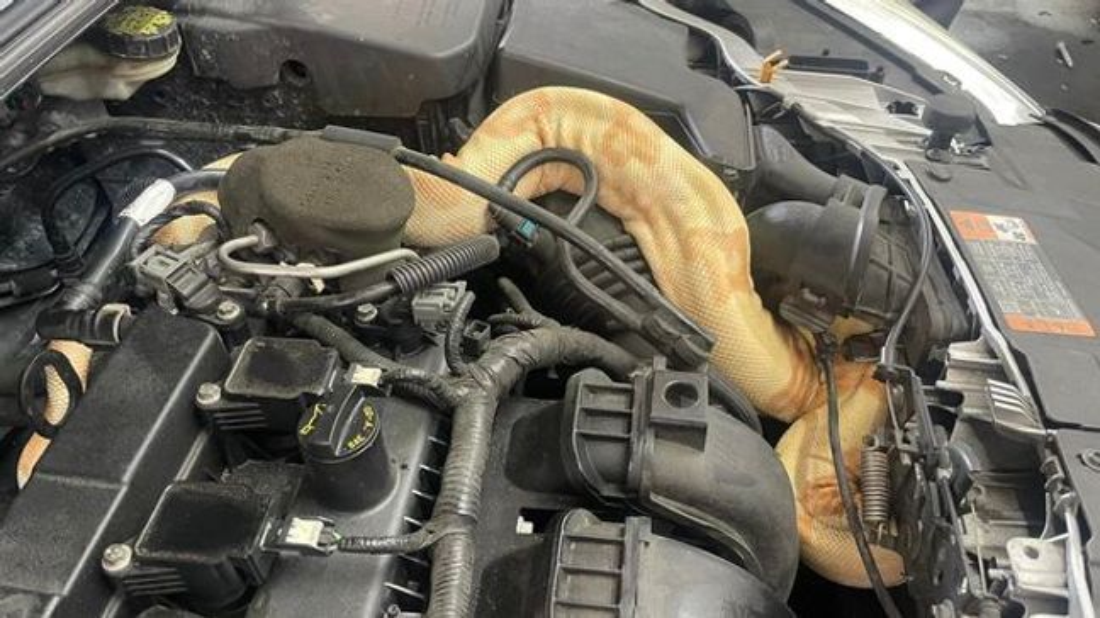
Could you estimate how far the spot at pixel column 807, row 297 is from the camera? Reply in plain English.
The camera is separated from the spot at pixel column 807, row 297 by 101.6 centimetres.
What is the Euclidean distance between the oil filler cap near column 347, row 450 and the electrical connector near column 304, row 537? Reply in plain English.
The 3D distance between the oil filler cap near column 347, row 450 and the electrical connector near column 304, row 537 comes to 6.2 centimetres.
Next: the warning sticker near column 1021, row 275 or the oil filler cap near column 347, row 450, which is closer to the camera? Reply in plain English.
Of the oil filler cap near column 347, row 450 and the warning sticker near column 1021, row 275, the one nearer the lens is the oil filler cap.
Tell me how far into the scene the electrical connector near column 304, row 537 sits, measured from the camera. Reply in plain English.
From the viewpoint of this photo, the electrical connector near column 304, row 537 is 74.5 centimetres away.
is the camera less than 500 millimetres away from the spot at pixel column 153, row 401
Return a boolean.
false
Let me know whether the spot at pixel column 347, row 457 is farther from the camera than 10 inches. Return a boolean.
true
